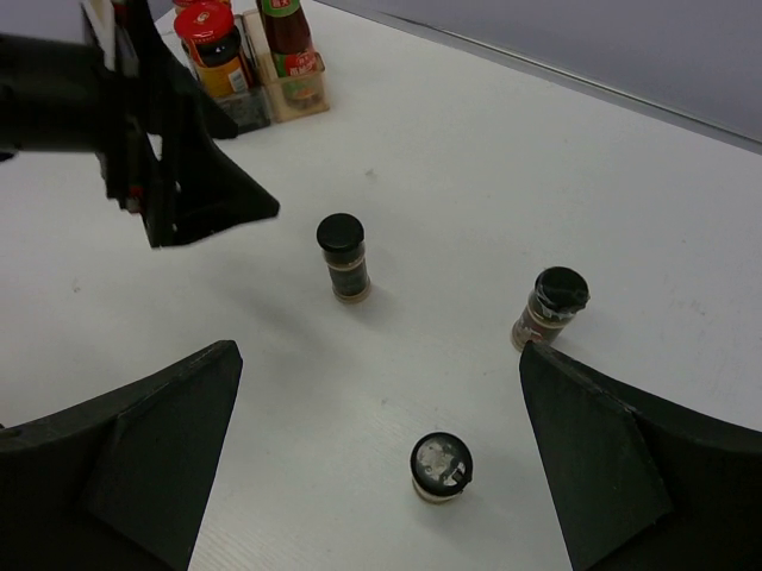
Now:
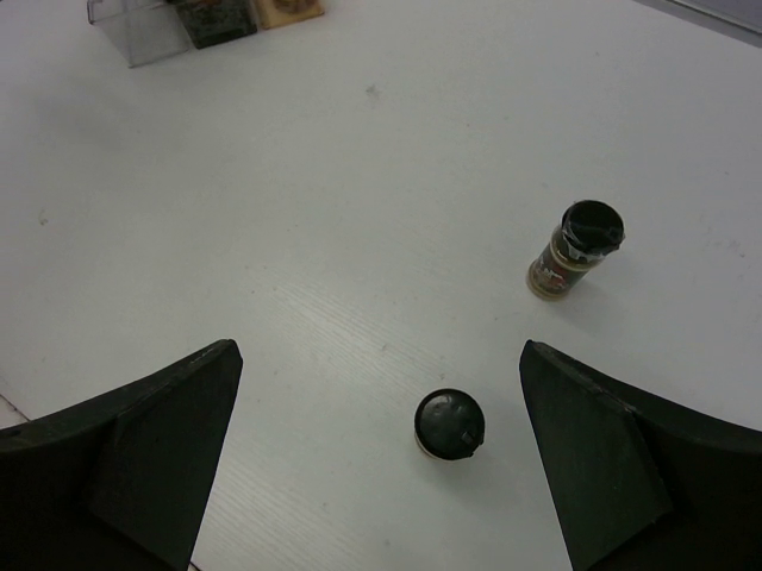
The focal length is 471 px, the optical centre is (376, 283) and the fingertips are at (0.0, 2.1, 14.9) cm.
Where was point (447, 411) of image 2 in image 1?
[439, 451]
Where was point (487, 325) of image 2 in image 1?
[476, 379]
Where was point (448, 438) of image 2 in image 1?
[440, 476]
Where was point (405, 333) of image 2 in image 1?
[402, 388]
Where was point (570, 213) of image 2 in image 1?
[542, 278]
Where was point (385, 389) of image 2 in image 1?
[384, 439]
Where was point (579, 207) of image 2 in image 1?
[549, 273]
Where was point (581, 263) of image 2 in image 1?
[555, 321]
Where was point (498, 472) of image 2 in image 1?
[485, 511]
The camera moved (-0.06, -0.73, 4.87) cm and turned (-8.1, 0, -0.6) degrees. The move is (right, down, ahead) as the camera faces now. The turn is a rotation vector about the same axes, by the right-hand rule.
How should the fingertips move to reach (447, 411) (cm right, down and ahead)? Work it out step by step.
Match in image 1: (439, 451)
Lens distortion: small
With the camera's turn undone = (439, 451) rotated by (8.1, 0, 0.6) degrees = (435, 380)
Shift in y = 380 - 411 = -31 px
Pixels from centre = 380 - 283 = 97 px
Depth = (focal length * move down - pixels from centre * move ahead) / shift = (471 * (-0.73) - 97 * 4.87) / (-31) = (-343.83 - 472.39) / (-31) = -816.22 / (-31) = 26.3 cm
Right of the camera = (x - centre x) * depth / focal length = (447 - 376) * 26.3 / 471 = 4.0 cm
Down from the camera = (y - centre y) * depth / focal length = (411 - 283) * 26.3 / 471 = 7.1 cm
From the fingertips = (right, down, depth) - fingertips = (4.0, 7.1, 26.3) - (0.0, 2.1, 14.9) = (4.0, 5.0, 11.4) cm
Between the fingers? no
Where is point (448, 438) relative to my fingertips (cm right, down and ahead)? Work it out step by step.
Match in image 1: (440, 476)
Lens distortion: small
With the camera's turn undone = (440, 476) rotated by (8.1, 0, 0.6) degrees = (435, 403)
Shift in y = 403 - 438 = -35 px
Pixels from centre = 403 - 283 = 120 px
Depth = (focal length * move down - pixels from centre * move ahead) / shift = (471 * (-0.73) - 120 * 4.87) / (-35) = (-343.83 - 584.4) / (-35) = -928.23 / (-35) = 26.5 cm
Right of the camera = (x - centre x) * depth / focal length = (448 - 376) * 26.5 / 471 = 4.1 cm
Down from the camera = (y - centre y) * depth / focal length = (438 - 283) * 26.5 / 471 = 8.7 cm
From the fingertips = (right, down, depth) - fingertips = (4.1, 8.7, 26.5) - (0.0, 2.1, 14.9) = (4.1, 6.6, 11.6) cm
Between the fingers? no
